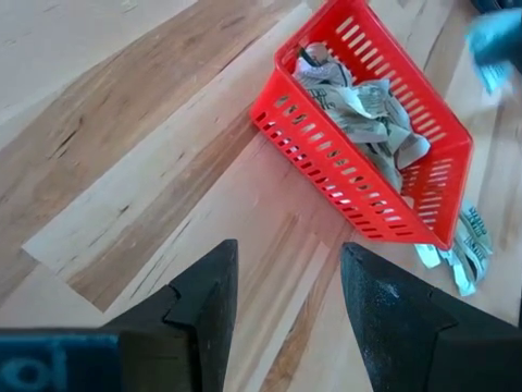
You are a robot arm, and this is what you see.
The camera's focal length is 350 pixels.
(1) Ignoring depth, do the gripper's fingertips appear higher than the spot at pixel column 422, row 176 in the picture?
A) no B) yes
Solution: A)
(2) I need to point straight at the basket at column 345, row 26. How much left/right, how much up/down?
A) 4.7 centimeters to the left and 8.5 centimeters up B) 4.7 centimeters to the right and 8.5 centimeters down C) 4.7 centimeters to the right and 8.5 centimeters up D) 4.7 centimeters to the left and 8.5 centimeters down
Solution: C)
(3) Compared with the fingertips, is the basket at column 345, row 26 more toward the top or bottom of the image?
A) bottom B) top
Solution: B)
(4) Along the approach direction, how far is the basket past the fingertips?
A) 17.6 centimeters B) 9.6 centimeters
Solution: A)
